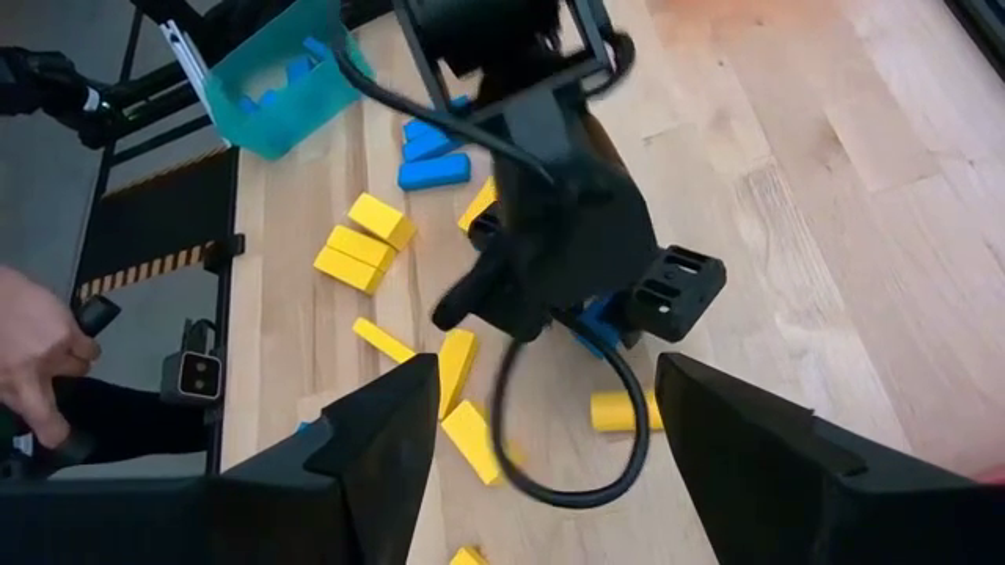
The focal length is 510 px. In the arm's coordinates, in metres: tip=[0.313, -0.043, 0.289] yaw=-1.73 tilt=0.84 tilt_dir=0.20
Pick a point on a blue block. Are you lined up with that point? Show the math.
Blue block: pixel (442, 171)
Where the gripper would land if lowered straight down: (665, 465)
Error right in the image ≈ -0.179 m
Error up in the image ≈ 0.276 m
Image right, in the arm's axes = (cos(yaw), sin(yaw)) = (cos(-1.73), sin(-1.73)) = (-0.159, -0.987)
Image up, in the arm's axes = (-sin(yaw), cos(yaw)) = (0.987, -0.159)
Move = error right × image right + error up × image up = -0.179 × (-0.159, -0.987) + 0.276 × (0.987, -0.159) = (0.301, 0.133) m
Goal = tip + move = (0.313, -0.043) + (0.301, 0.133) = (0.614, 0.090) m
Distance to move = √(0.301² + 0.133²) = 0.329 m
Lined up (within 0.02 m)? 0.329 ≥ 0.02, so no
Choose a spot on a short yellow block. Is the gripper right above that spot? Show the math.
Short yellow block: pixel (361, 275)
Where the gripper would land if lowered straight down: (665, 465)
Error right in the image ≈ -0.260 m
Error up in the image ≈ 0.177 m
Image right, in the arm's axes = (cos(yaw), sin(yaw)) = (cos(-1.73), sin(-1.73)) = (-0.159, -0.987)
Image up, in the arm's axes = (-sin(yaw), cos(yaw)) = (0.987, -0.159)
Move = error right × image right + error up × image up = -0.260 × (-0.159, -0.987) + 0.177 × (0.987, -0.159) = (0.216, 0.228) m
Goal = tip + move = (0.313, -0.043) + (0.216, 0.228) = (0.529, 0.185) m
Distance to move = √(0.216² + 0.228²) = 0.314 m
Lined up (within 0.02 m)? 0.314 ≥ 0.02, so no
